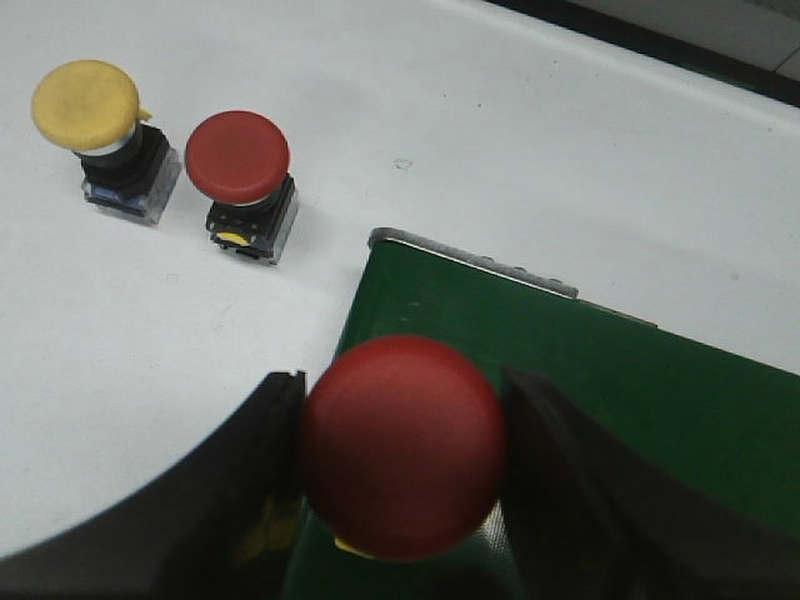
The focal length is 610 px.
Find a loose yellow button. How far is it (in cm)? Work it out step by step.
Position in the image: (94, 125)
Edge pixels: (37, 129), (134, 83)
Apparent span = √((134 − 37)² + (129 − 83)²) = 107 px
Actual span ≈ 3.8 cm
Distance = focal length × actual span / apparent span = 610 × 3.8 / 107 = 21.7 cm
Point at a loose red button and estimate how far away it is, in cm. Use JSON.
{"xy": [241, 175], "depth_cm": 22.7}
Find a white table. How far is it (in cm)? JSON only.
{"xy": [500, 125], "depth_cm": 33.1}
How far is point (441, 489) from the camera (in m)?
0.104
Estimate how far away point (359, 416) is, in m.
0.107
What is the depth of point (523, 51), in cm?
34.7
